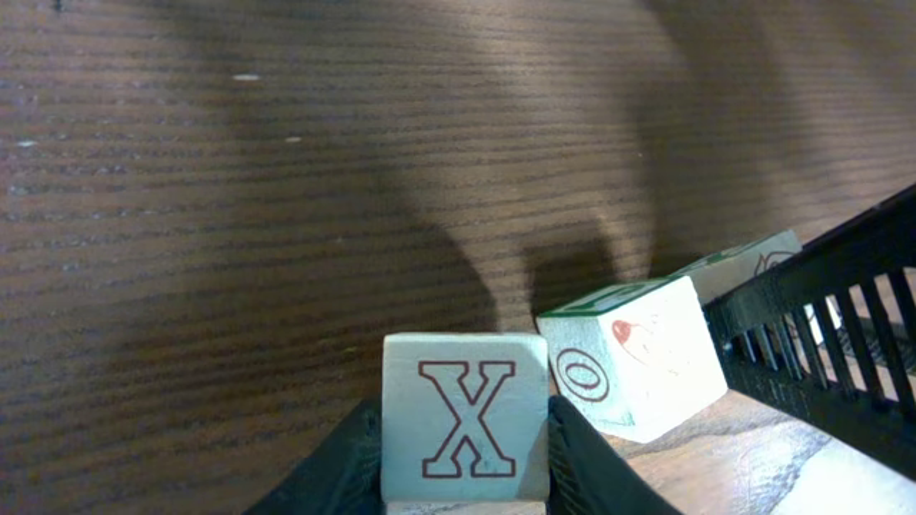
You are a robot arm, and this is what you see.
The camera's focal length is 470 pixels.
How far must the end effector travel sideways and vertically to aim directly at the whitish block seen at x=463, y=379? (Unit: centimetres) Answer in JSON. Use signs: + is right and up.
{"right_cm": 0.1, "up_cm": 1.5}
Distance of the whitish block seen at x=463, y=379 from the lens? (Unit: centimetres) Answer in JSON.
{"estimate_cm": 8.5}
